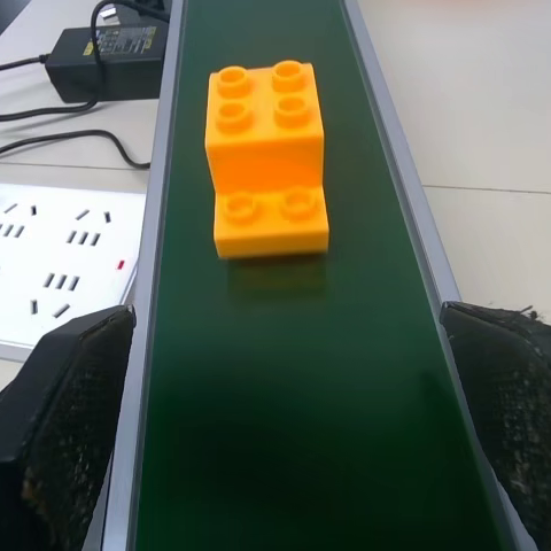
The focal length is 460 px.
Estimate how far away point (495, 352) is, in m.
0.079
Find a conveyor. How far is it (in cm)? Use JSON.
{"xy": [321, 366], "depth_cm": 11.5}
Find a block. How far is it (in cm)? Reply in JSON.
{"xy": [269, 157], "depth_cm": 12.7}
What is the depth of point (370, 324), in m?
0.122
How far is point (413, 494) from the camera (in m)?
0.095
